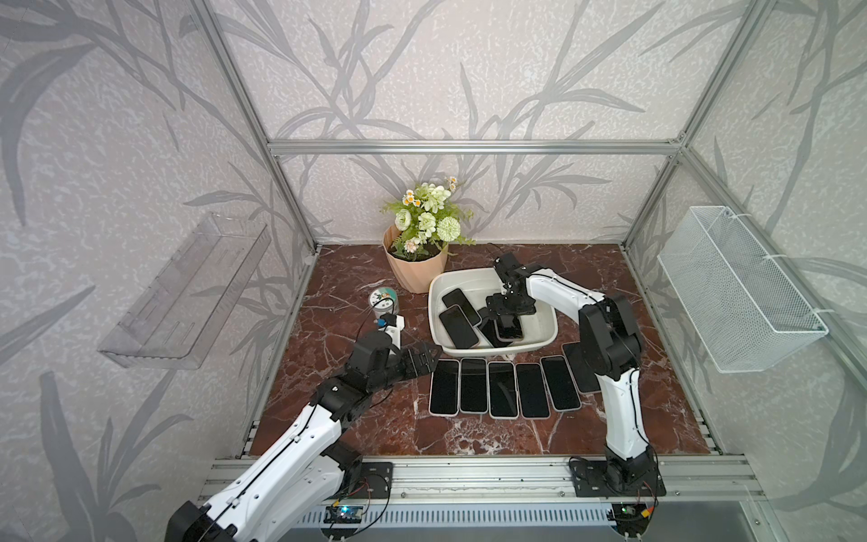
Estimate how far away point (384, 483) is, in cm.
74.0
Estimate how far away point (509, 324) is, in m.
1.075
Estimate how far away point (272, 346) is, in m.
1.016
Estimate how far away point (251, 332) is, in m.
0.921
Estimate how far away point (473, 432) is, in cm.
81.8
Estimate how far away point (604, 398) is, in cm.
63.6
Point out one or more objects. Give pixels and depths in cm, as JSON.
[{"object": "small phone pink case", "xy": [514, 335], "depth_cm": 94.9}, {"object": "phone with cream case", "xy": [500, 371], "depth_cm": 92.9}, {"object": "large phone grey case", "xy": [558, 379], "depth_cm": 89.6}, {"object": "phone pink case in box", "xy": [529, 378], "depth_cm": 89.6}, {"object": "dark phone back of box", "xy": [456, 296], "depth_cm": 107.4}, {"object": "large phone pink case", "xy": [461, 334], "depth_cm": 96.6}]
